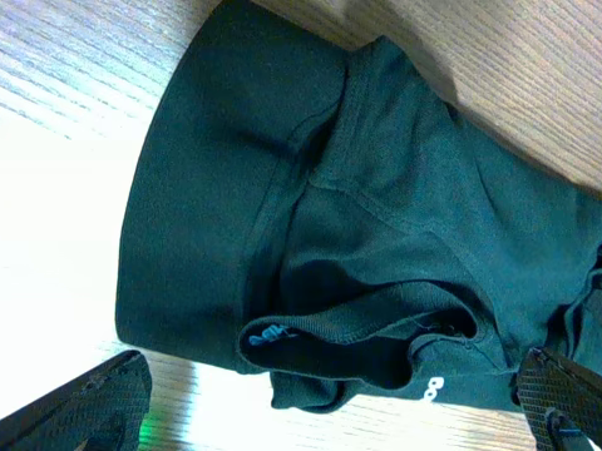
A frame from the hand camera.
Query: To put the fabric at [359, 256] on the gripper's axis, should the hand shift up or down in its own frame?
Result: You'd move down.
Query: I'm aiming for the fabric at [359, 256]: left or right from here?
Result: Right, I think.
